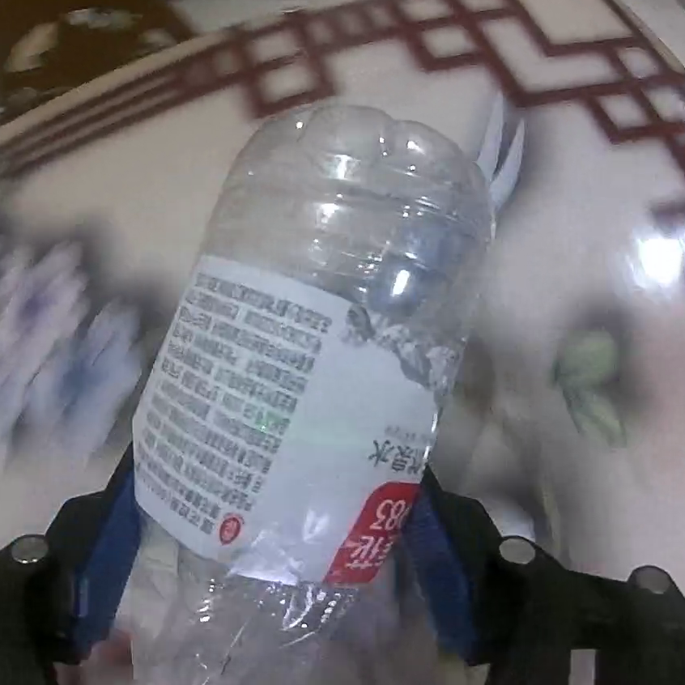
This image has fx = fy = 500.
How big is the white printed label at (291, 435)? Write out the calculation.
Actual size ~ 5.6 cm
Edges: (149, 379), (416, 484)
Apparent size = sqrt((416 - 149)**2 + (484 - 379)**2) = 287 px
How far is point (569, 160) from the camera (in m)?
0.173
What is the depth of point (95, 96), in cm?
25.1
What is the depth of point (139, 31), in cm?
27.3
